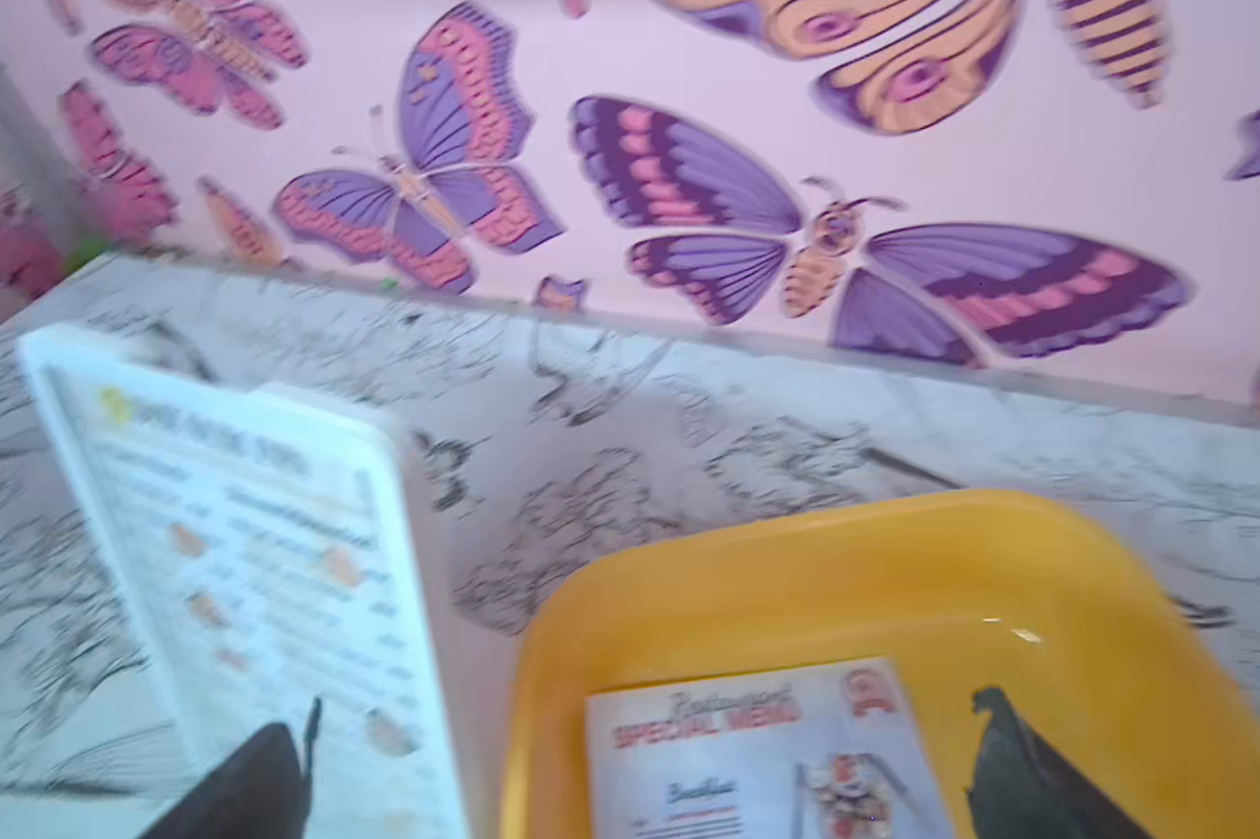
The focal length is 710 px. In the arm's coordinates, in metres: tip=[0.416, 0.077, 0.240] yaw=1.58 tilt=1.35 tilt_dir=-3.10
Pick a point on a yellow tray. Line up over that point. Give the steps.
Yellow tray: at (982, 588)
Going straight down, the gripper lands: below the picture
Error right in the picture ~ 0.132 m
Error up in the picture ~ 0.151 m
Picture right, in the arm's axes = (cos(yaw), sin(yaw)) = (cos(1.58), sin(1.58)) = (-0.009, 1.000)
Picture up, in the arm's axes = (-sin(yaw), cos(yaw)) = (-1.000, -0.009)
Move = error right * picture right + error up * picture up = 0.132 * (-0.009, 1.000) + 0.151 * (-1.000, -0.009) = (-0.152, 0.131) m
New position = tip + move = (0.416, 0.077) + (-0.152, 0.131) = (0.264, 0.208) m
Distance to move = sqrt((-0.152)**2 + 0.131**2) = 0.201 m
Lined up already (within 0.02 m)? 0.201 >= 0.02, so no
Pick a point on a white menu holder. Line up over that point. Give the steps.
White menu holder: at (248, 495)
Going straight down, the gripper lands: below the picture
Error right in the picture ~ -0.126 m
Error up in the picture ~ 0.099 m
Picture right, in the arm's axes = (cos(yaw), sin(yaw)) = (cos(1.58), sin(1.58)) = (-0.009, 1.000)
Picture up, in the arm's axes = (-sin(yaw), cos(yaw)) = (-1.000, -0.009)
Move = error right * picture right + error up * picture up = -0.126 * (-0.009, 1.000) + 0.099 * (-1.000, -0.009) = (-0.098, -0.127) m
New position = tip + move = (0.416, 0.077) + (-0.098, -0.127) = (0.318, -0.050) m
Distance to move = sqrt((-0.098)**2 + (-0.127)**2) = 0.160 m
Lined up already (within 0.02 m)? 0.160 >= 0.02, so no
